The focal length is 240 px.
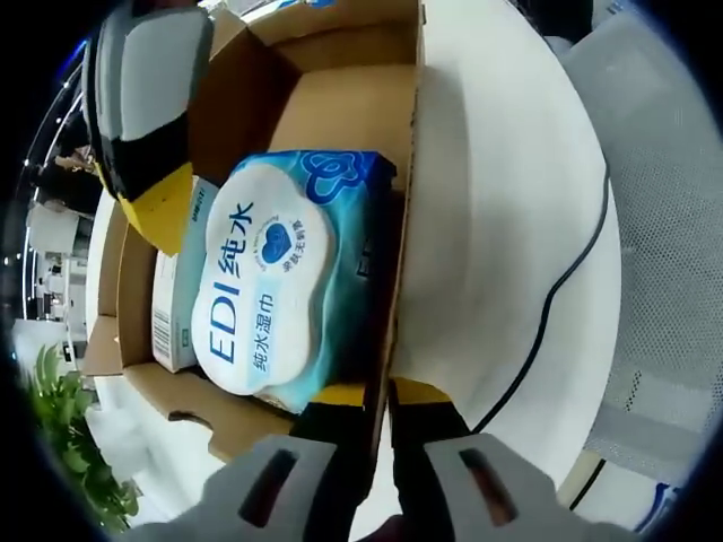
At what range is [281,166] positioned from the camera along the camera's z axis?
101 millimetres

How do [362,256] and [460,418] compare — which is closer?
[460,418]

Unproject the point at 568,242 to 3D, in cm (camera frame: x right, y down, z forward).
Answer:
(13.0, -2.2, 12.1)

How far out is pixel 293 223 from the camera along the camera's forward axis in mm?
87

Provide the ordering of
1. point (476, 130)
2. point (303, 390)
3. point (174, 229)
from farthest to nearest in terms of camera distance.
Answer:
point (476, 130), point (303, 390), point (174, 229)

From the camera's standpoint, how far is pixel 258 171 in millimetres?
94

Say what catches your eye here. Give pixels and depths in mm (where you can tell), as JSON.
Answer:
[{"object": "slim white carton", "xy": [176, 272], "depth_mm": 96}, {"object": "mesh chair", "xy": [667, 226]}, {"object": "brown cardboard shoe box", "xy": [339, 106], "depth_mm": 159}, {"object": "black cable", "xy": [547, 307]}]

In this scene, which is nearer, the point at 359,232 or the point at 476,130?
the point at 359,232

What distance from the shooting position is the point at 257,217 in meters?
0.091

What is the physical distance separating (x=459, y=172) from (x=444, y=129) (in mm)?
38

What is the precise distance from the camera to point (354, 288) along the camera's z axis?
0.323 ft

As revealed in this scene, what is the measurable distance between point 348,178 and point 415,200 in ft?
0.195

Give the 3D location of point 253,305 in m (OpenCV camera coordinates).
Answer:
(-0.049, 0.013, 0.088)

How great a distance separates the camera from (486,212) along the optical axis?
13.4cm

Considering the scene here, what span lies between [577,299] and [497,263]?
68 millimetres

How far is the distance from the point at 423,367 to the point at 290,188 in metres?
0.118

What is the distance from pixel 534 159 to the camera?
13.0 cm

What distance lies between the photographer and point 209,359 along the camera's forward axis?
9.1cm
